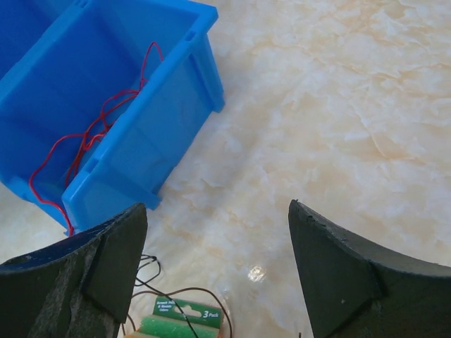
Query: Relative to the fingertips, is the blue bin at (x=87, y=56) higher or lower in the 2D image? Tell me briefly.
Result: In the 2D image, the blue bin at (x=87, y=56) appears higher than the fingertips.
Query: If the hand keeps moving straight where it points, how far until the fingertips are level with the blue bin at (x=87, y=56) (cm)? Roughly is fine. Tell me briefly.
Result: 22cm along the approach axis.
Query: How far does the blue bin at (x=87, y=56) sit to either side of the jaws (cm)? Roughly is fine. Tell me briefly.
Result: Looks like 15cm left.
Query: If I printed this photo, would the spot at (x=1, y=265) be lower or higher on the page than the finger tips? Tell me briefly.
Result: The spot at (x=1, y=265) is lower in the photo.
